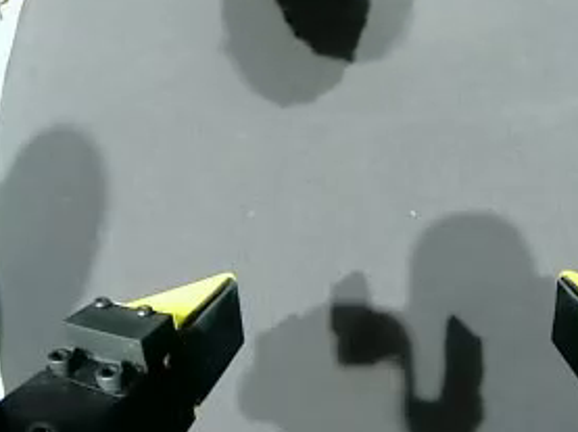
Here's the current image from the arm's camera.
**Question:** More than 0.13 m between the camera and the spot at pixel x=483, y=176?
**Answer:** yes

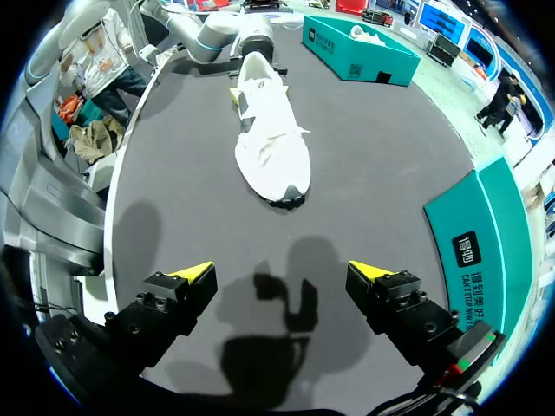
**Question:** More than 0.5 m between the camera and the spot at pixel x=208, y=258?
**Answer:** no

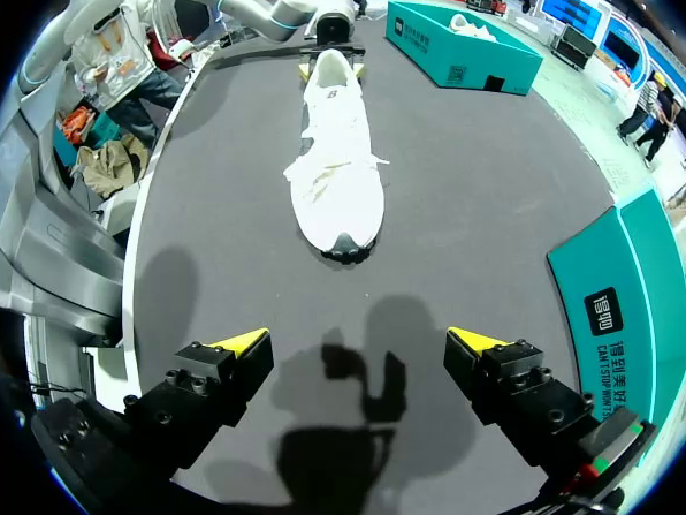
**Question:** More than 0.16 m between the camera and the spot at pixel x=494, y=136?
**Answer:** yes

